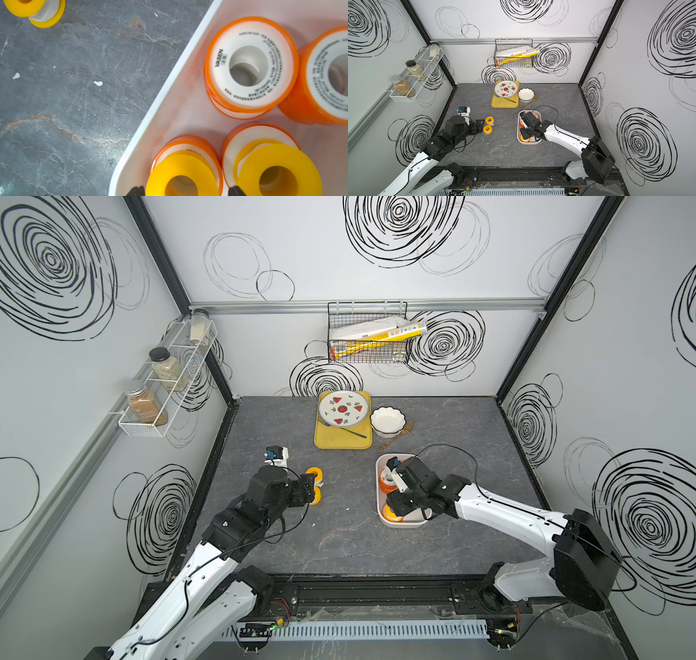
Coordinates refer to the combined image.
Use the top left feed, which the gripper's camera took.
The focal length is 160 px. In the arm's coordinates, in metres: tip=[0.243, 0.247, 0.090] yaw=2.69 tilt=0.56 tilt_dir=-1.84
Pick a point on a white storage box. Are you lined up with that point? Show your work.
White storage box: pixel (159, 108)
Spot straight below the gripper: (191, 173)
Offset right in the image ~ -0.024 m
Offset up in the image ~ 0.049 m
Image right, in the arm's axes = (cos(yaw), sin(yaw)) = (cos(2.69), sin(2.69)) = (-0.900, 0.436)
Image up, in the arm's axes = (-sin(yaw), cos(yaw)) = (-0.436, -0.900)
Move = offset right * image right + offset up * image up = -0.024 * (-0.900, 0.436) + 0.049 * (-0.436, -0.900) = (0.000, -0.055) m
Target = tip + move = (0.243, 0.247) + (0.000, -0.055) = (0.243, 0.192) m
Length of the move = sqrt(0.000**2 + (-0.055)**2) = 0.055 m
Lined up (within 0.02 m)? 0.055 >= 0.02, so no
